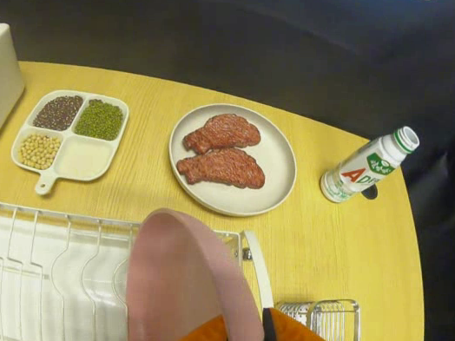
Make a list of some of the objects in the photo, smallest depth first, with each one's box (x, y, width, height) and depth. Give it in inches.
1. white divided tray: [11, 90, 118, 105], 12.7 in
2. white bottle: [320, 127, 99, 76], 14.4 in
3. fried chicken piece: [176, 148, 90, 41], 16.0 in
4. fried chicken piece: [183, 114, 77, 40], 16.8 in
5. white round plate: [168, 104, 128, 112], 18.1 in

